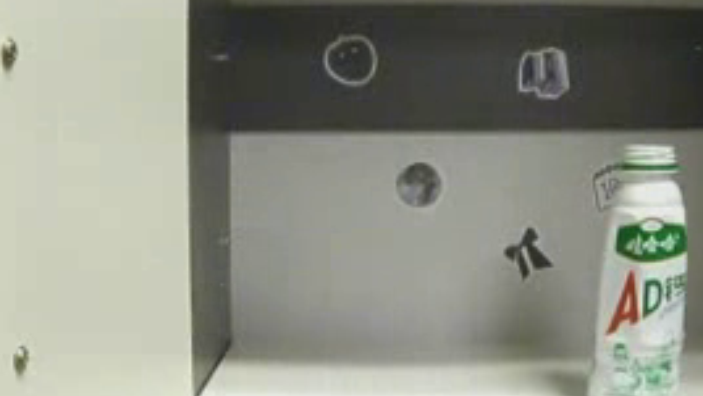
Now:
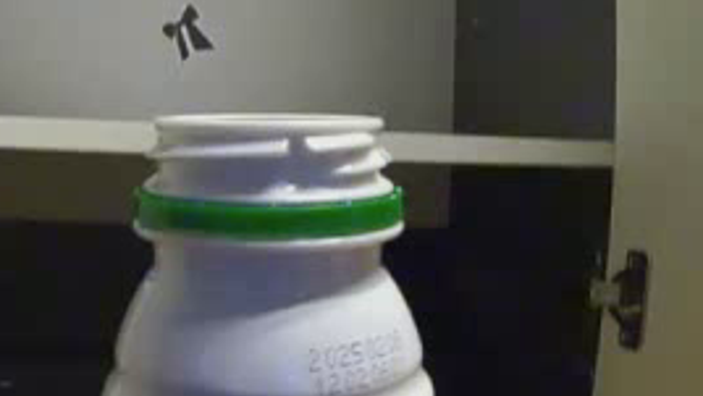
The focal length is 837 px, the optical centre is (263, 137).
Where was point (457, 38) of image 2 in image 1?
out of view
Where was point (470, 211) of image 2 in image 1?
out of view
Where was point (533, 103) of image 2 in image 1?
out of view
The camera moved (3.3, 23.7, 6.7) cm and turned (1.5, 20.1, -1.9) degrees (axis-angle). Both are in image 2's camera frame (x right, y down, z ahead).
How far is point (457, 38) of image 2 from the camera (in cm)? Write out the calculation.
Same point in image 1: out of view, so can't triangulate
Depth ≈ 75.9 cm
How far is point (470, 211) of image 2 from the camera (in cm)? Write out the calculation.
Same point in image 1: out of view, so can't triangulate
Depth ≈ 65.4 cm
